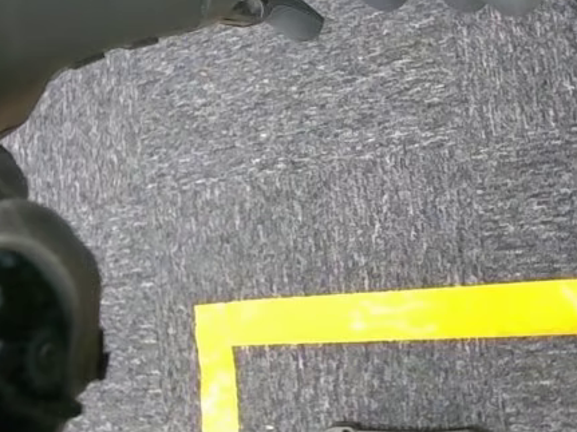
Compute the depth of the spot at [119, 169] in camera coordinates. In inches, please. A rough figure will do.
33 inches
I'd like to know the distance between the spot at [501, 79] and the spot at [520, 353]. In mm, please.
289 millimeters
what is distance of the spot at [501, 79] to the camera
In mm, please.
580 millimeters
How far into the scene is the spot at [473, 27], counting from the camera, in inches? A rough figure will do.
23 inches
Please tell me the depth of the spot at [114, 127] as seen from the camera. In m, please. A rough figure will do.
0.84 meters
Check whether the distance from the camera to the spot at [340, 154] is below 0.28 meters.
nope
